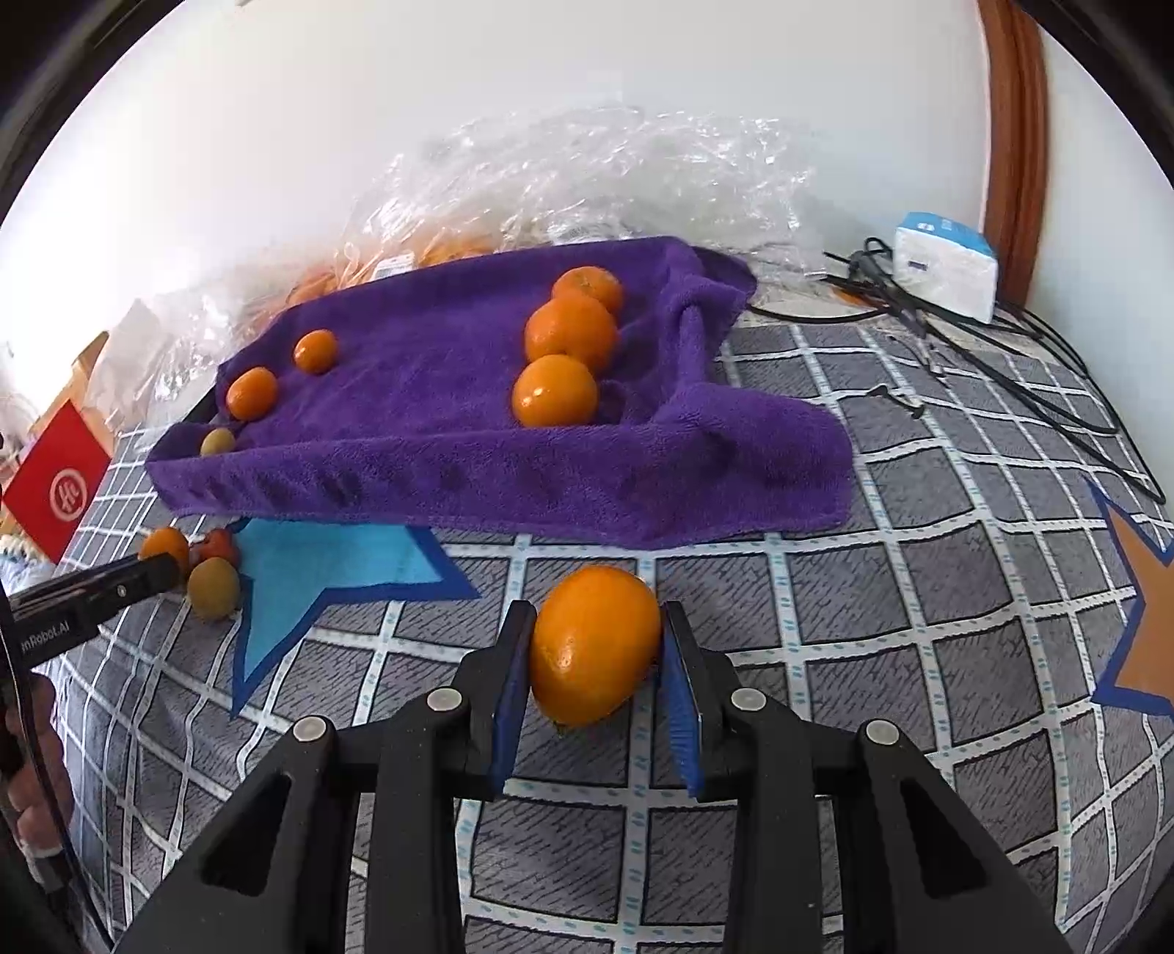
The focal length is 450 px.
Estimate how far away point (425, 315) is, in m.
0.295
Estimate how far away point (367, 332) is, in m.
0.298
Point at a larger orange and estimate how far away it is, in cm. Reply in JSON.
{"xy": [595, 643], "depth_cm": 9.7}
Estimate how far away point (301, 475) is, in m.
0.155
